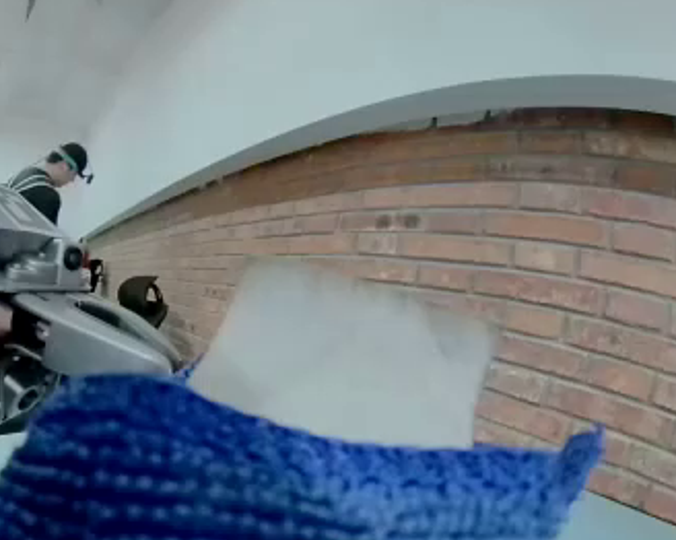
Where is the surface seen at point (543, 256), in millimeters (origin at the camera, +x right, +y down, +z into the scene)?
(379, -42, 562)

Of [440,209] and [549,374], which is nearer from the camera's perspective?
[549,374]

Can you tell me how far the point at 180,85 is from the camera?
1.273m

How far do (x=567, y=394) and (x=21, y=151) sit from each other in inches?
148.63

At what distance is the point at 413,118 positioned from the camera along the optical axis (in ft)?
2.298

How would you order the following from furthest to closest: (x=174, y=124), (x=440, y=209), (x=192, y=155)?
(x=174, y=124)
(x=192, y=155)
(x=440, y=209)

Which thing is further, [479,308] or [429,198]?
[429,198]

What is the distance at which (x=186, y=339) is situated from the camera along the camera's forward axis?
1.346m

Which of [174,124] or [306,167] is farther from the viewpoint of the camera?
[174,124]

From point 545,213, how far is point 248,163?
2.810ft

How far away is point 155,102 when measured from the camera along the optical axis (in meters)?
1.437

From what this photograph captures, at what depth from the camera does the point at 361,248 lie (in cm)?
81.5

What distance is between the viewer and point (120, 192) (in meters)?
1.667

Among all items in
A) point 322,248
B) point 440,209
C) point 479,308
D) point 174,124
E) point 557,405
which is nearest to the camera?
point 557,405

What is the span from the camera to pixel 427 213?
721 millimetres

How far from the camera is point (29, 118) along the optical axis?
6.312ft

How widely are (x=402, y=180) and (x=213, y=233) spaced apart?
84.2cm

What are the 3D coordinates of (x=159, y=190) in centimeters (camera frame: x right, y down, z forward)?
(-78.7, -40.3, 131.8)

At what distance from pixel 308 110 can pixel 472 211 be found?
448 millimetres

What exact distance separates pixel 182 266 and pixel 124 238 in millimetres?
1177

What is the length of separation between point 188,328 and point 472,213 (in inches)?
49.36

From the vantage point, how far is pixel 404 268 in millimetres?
731

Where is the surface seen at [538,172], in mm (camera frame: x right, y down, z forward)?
(386, -204, 589)
